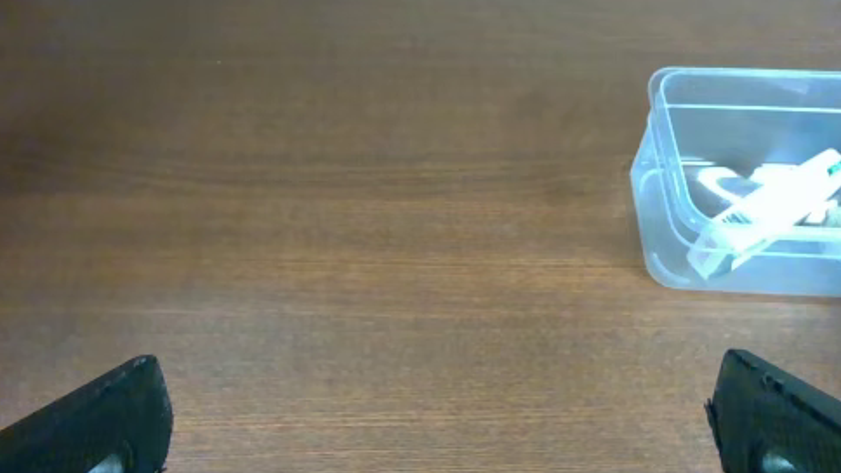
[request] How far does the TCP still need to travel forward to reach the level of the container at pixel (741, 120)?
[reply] Approximately 332 mm
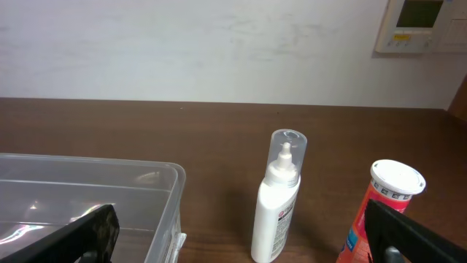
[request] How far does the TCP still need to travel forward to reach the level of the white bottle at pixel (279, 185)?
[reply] Approximately 96 mm
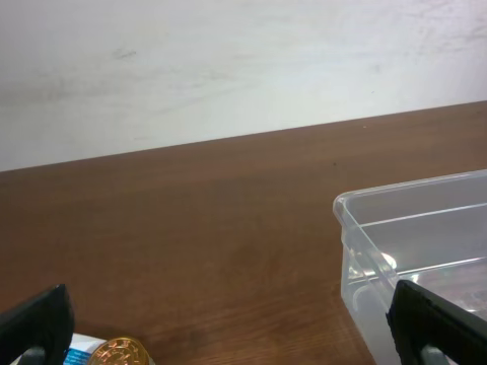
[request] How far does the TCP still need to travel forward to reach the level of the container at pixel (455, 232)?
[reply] Approximately 178 mm
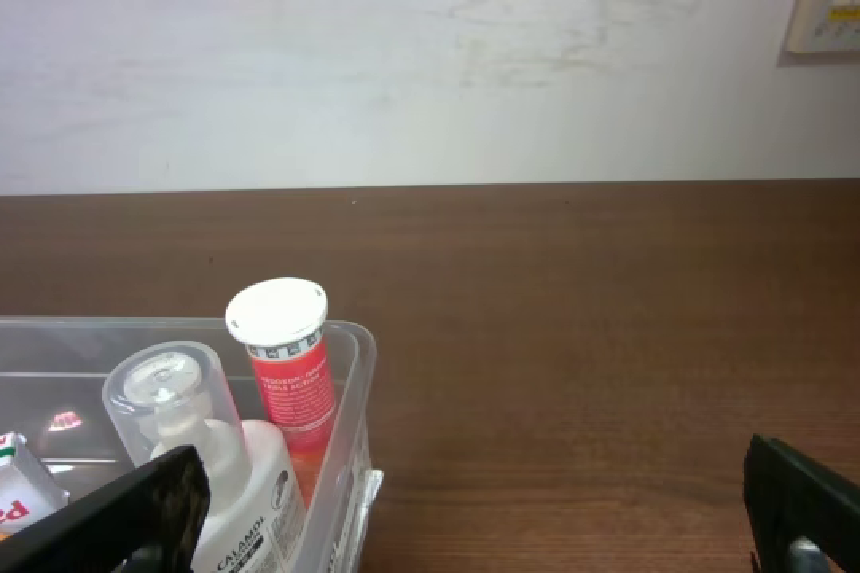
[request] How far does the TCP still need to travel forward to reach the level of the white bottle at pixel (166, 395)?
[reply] Approximately 71 mm
